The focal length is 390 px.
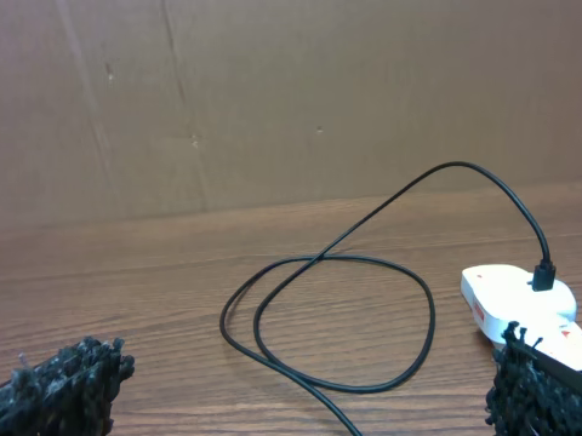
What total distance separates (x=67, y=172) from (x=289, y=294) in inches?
17.36

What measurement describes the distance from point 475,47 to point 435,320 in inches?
15.49

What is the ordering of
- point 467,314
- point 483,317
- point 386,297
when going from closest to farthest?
point 483,317, point 467,314, point 386,297

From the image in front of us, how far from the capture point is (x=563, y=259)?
416 millimetres

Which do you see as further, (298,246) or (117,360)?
(298,246)

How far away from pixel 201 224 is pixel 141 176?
131mm

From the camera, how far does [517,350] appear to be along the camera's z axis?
0.086 m

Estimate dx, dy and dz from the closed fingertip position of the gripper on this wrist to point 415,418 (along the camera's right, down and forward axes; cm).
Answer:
(8.4, 10.8, 17.9)

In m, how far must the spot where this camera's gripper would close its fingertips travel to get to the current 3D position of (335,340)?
0.272

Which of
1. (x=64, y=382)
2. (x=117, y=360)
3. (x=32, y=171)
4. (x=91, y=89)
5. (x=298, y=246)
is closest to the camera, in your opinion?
(x=64, y=382)

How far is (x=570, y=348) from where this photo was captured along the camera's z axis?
270 mm

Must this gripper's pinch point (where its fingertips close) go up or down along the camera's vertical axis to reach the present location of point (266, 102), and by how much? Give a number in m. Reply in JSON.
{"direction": "up", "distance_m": 0.204}

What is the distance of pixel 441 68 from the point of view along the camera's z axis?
544 mm

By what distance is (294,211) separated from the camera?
61.3 cm

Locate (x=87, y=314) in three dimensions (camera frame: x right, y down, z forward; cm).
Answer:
(-22.0, 10.5, 43.7)

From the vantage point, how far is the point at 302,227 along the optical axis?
0.562 meters

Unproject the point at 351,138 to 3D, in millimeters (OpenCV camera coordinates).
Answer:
(92, -121, 595)

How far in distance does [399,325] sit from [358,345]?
0.046 meters

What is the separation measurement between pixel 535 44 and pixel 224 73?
1.431 feet

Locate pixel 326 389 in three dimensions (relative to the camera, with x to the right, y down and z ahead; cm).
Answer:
(2.9, 13.4, 30.7)

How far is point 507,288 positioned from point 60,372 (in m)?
0.313

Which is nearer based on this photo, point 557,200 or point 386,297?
point 386,297

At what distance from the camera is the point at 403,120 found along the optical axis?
579 mm

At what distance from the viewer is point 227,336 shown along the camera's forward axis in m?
0.368

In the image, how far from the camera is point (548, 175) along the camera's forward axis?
0.604 m

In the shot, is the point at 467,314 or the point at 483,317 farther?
the point at 467,314

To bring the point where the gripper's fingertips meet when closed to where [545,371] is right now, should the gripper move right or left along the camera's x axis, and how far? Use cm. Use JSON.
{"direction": "right", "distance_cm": 4.6}
